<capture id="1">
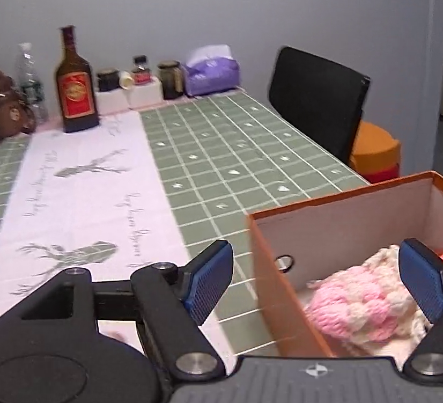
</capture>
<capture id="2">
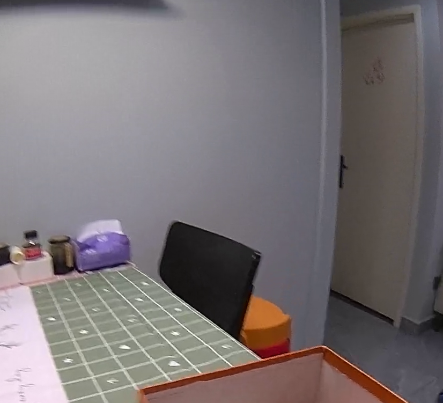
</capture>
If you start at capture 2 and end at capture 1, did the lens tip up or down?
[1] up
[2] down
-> 2
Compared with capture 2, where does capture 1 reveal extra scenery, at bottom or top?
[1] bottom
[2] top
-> 1
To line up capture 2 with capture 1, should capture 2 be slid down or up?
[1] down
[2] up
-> 2
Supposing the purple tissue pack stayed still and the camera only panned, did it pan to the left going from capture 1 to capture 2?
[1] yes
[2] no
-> 2
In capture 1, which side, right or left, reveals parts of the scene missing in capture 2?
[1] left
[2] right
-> 1
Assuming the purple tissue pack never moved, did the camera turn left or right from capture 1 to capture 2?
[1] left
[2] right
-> 2
